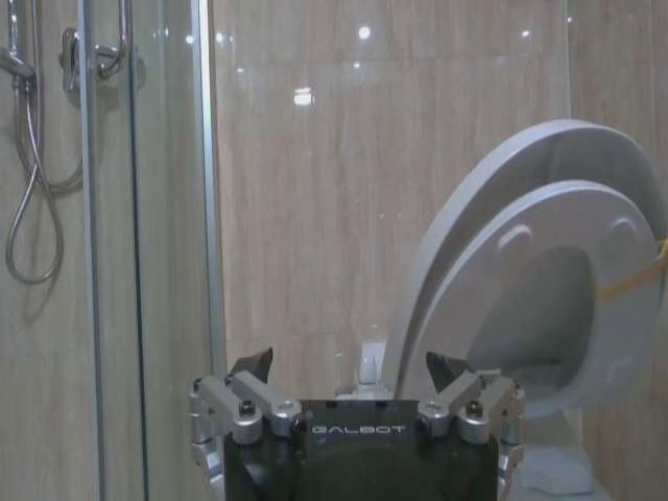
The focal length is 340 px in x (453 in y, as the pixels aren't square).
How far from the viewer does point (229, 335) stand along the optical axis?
900 millimetres

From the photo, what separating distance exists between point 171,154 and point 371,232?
51.5 centimetres

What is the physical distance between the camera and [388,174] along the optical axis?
3.143ft

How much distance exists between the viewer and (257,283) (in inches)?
35.96

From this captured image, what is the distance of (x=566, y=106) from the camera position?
0.992 m

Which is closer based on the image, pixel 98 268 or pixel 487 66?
pixel 98 268

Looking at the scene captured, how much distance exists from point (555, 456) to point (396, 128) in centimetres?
69.8

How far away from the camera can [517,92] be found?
988 millimetres

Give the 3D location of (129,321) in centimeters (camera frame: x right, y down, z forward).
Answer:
(-30.3, 7.1, 49.7)

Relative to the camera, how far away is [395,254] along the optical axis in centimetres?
94.6

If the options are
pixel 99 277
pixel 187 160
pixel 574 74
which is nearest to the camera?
pixel 99 277

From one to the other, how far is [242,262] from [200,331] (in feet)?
0.588

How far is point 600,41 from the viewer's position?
0.884 meters

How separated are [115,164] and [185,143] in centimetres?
28.0

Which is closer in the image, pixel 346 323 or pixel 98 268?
pixel 98 268

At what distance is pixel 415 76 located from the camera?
3.200 ft

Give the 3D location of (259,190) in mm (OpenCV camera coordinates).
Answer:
(-210, -141, 933)

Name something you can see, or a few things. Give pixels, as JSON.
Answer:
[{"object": "ring seat", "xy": [543, 303]}]
